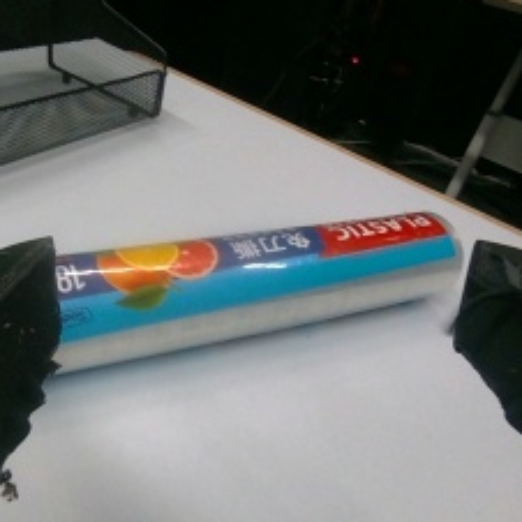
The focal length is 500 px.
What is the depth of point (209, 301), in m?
0.262
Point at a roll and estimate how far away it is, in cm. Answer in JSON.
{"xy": [162, 296], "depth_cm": 25.1}
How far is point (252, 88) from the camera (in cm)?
213.2
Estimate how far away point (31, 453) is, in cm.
22.8
